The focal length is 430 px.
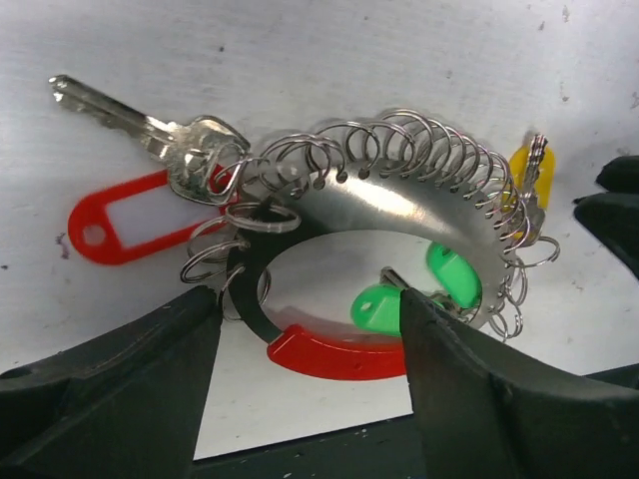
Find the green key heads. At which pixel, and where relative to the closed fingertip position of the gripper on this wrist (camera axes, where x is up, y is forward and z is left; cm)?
[377,308], offset (-1.1, 3.4, -3.0)

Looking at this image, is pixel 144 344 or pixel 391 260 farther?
pixel 391 260

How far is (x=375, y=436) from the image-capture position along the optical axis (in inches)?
9.29

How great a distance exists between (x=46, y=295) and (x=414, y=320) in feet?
0.360

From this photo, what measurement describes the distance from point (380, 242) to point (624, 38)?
0.126 m

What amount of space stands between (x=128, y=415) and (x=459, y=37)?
143 millimetres

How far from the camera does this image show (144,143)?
0.394 ft

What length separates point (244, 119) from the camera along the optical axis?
12.8 centimetres

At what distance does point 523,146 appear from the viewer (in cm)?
17.6

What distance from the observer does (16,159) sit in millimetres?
110

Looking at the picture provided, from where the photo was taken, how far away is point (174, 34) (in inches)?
4.36

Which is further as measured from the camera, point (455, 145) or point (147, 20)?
point (455, 145)

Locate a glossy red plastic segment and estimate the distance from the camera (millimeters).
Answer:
[339, 357], 180 millimeters

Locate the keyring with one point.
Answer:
(379, 200)

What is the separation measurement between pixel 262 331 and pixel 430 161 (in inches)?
3.54

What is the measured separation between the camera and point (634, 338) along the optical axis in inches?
12.11

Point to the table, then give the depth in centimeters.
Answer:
(399, 60), 13.8 centimeters

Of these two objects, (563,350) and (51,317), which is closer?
(51,317)

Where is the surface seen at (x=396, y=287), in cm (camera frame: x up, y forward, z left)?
(-2.1, 18.4, -3.3)

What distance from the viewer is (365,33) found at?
5.10 inches

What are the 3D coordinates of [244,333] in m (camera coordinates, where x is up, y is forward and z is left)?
(-0.036, 0.166, 0.029)
